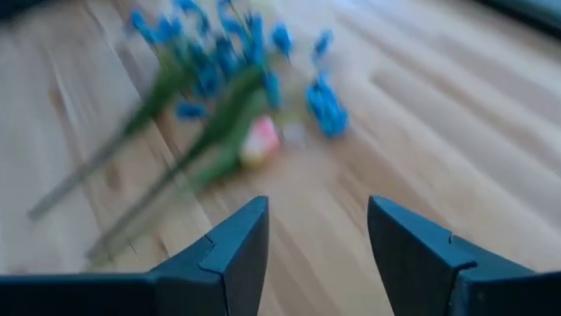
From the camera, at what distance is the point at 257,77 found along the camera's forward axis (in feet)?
1.16

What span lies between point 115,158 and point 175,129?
7.2 centimetres

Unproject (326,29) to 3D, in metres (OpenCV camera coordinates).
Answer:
(0.061, -0.168, 0.409)

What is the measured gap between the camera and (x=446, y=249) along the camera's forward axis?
0.07 meters

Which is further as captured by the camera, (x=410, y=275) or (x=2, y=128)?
(x=2, y=128)

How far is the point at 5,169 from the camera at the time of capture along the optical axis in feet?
1.25

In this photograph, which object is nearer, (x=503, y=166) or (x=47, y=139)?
(x=503, y=166)

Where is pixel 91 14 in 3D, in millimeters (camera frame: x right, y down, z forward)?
(-318, -243, 540)

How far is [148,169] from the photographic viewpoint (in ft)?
1.12

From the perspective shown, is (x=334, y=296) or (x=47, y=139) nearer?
(x=334, y=296)

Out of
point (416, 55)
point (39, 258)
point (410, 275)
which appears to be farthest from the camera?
point (416, 55)

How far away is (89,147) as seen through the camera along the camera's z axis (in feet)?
1.23

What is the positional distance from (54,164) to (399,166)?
0.38 metres

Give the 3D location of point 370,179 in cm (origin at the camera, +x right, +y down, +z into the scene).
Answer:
(8.3, 2.0, 28.7)

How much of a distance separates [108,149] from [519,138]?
1.403 feet

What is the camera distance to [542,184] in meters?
0.26

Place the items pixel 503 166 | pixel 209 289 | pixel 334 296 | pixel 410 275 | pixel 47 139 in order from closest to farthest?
pixel 209 289 < pixel 410 275 < pixel 334 296 < pixel 503 166 < pixel 47 139

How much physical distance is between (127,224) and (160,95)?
0.15 m

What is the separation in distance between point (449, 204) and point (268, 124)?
176mm

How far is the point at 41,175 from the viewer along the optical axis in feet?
1.20

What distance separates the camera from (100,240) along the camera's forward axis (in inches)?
12.09

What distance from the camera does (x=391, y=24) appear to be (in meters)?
0.39

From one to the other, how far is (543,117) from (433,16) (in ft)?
0.59
